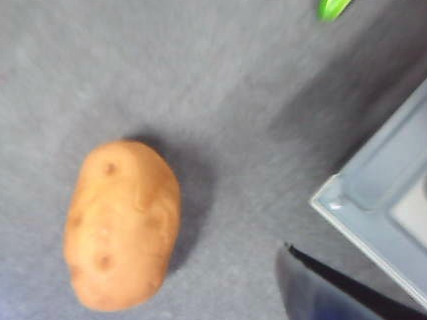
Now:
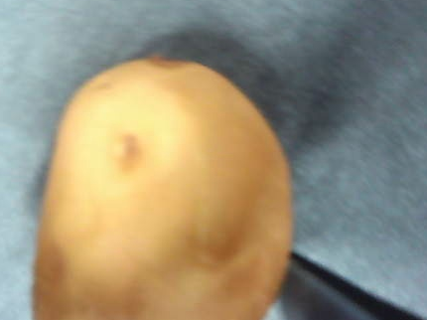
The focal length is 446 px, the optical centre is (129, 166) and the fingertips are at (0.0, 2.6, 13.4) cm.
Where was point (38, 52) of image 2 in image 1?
[71, 143]
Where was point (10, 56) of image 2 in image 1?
[58, 144]
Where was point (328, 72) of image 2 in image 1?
[203, 154]
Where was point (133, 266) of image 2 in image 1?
[109, 211]
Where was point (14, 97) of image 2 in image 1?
[57, 164]
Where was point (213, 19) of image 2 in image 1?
[151, 130]
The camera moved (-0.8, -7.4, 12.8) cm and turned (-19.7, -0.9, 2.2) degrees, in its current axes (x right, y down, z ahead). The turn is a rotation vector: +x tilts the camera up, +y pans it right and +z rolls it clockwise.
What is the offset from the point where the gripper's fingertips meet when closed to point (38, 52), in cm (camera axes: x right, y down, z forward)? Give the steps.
Same point in image 1: (71, 143)
Lens distortion: small
Corrected for the turn = (71, 143) rotated by (19.7, 0.9, -2.2) degrees = (70, -17)
Disparity in y = -17 − 52 = -69 px
Pixels from centre = -17 − 166 = -183 px
Depth = (focal length × move down − pixels from centre × move ahead) / disparity = (446 × (-7.4) − (-183) × 12.8) / (-69) = (-3300.4 − (-2342.4)) / (-69) = -958 / (-69) = 13.9 cm
Right of the camera = (x − centre x) × depth / focal length = (38 − 129) × 13.9 / 446 = -2.8 cm
Down from the camera = (y − centre y) × depth / focal length = (52 − 166) × 13.9 / 446 = -3.6 cm
From the fingertips = (right, down, depth) − fingertips = (-2.8, -3.6, 13.9) − (0.0, 2.6, 13.4) = (-2.8, -6.2, 0.5) cm
Between the fingers? no
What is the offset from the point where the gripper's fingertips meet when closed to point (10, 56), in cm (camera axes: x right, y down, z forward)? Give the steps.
Same point in image 1: (58, 144)
Lens distortion: small
Corrected for the turn = (58, 144) rotated by (19.7, 0.9, -2.2) degrees = (56, -16)
Disparity in y = -16 − 56 = -72 px
Pixels from centre = -16 − 166 = -182 px
Depth = (focal length × move down − pixels from centre × move ahead) / disparity = (446 × (-7.4) − (-182) × 12.8) / (-72) = (-3300.4 − (-2329.6)) / (-72) = -970.8 / (-72) = 13.5 cm
Right of the camera = (x − centre x) × depth / focal length = (10 − 129) × 13.5 / 446 = -3.6 cm
Down from the camera = (y − centre y) × depth / focal length = (56 − 166) × 13.5 / 446 = -3.3 cm
From the fingertips = (right, down, depth) − fingertips = (-3.6, -3.3, 13.5) − (0.0, 2.6, 13.4) = (-3.6, -5.9, 0.1) cm
Between the fingers? no
